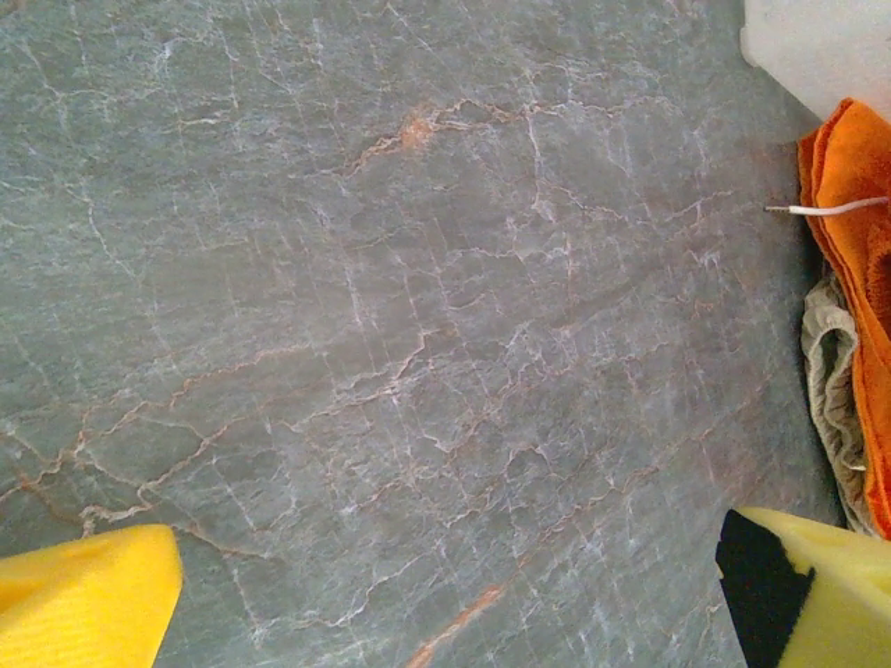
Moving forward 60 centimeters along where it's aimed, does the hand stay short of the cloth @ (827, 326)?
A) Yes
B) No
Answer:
B) No
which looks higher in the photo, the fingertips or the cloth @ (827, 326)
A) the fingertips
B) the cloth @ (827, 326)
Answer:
B) the cloth @ (827, 326)
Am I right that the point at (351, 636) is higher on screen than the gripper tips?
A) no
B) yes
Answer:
A) no
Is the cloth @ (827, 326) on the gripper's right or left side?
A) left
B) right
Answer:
B) right
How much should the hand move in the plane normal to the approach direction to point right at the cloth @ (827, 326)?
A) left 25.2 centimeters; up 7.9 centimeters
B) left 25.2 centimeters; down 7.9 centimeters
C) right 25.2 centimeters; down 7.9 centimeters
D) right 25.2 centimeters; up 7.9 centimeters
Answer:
C) right 25.2 centimeters; down 7.9 centimeters
